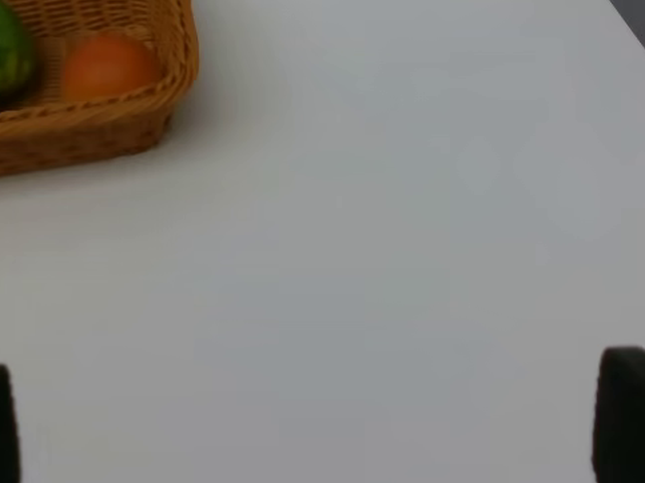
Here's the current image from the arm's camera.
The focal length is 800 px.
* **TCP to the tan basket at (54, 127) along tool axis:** 0.360 m
